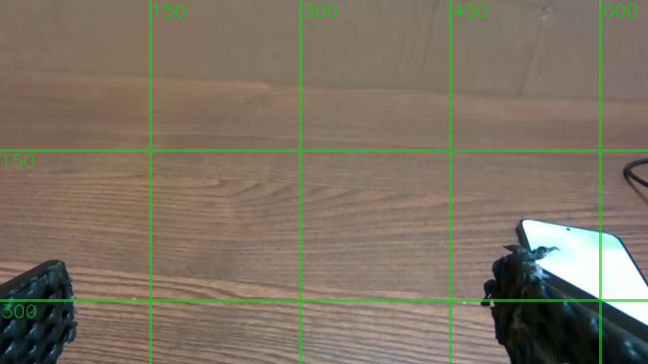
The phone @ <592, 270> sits 305 mm from the camera.
